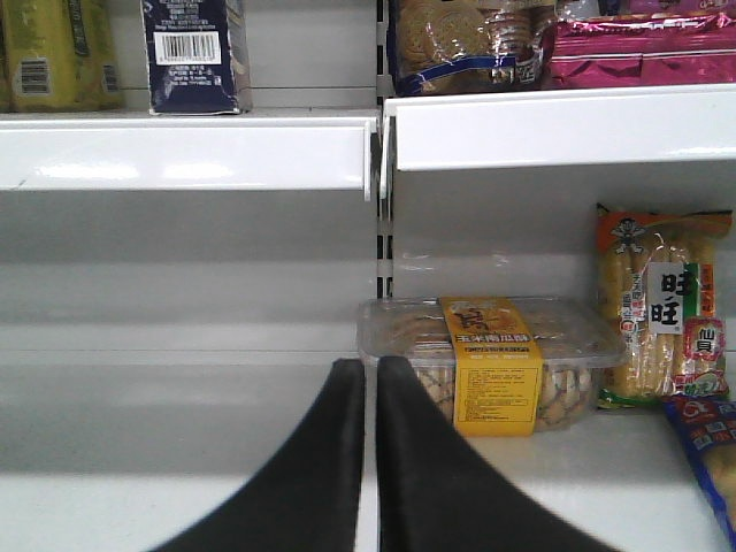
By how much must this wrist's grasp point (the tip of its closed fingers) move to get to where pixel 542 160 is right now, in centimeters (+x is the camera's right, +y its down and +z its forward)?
(7.4, -7.2, 12.3)

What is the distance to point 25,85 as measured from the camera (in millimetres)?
468

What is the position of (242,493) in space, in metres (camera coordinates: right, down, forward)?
(-0.015, 0.029, 0.071)

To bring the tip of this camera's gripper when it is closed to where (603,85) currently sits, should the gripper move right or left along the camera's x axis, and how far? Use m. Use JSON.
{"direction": "right", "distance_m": 0.135}

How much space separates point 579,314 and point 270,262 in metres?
0.335

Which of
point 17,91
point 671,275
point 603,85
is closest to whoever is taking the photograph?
point 603,85

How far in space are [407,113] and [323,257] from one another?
1.320 feet

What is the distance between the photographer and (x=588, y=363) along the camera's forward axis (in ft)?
1.621

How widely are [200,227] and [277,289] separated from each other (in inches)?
4.32

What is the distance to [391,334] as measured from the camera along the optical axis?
0.547m

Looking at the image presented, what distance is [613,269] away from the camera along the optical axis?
0.574 m

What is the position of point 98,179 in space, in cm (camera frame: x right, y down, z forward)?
(-12.4, -3.6, 26.4)

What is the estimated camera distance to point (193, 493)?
0.469 meters

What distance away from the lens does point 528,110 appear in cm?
24.1

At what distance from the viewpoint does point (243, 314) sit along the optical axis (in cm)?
66.3

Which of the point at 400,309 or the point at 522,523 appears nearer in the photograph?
the point at 522,523

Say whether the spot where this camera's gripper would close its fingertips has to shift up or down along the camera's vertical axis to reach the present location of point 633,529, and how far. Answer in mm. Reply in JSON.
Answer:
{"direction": "down", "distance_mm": 167}

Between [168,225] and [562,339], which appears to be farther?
[168,225]

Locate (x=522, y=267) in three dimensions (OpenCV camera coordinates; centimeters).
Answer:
(17.2, 1.0, 62.9)

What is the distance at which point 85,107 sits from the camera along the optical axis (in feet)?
1.625

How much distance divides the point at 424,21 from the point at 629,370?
381 mm

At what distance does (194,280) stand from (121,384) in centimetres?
14.1

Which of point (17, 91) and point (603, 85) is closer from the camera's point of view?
point (603, 85)

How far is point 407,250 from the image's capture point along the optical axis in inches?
24.78

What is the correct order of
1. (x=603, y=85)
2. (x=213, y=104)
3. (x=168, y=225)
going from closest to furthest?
(x=213, y=104)
(x=603, y=85)
(x=168, y=225)

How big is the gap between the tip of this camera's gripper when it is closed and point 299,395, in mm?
510

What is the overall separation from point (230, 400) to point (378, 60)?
0.386m
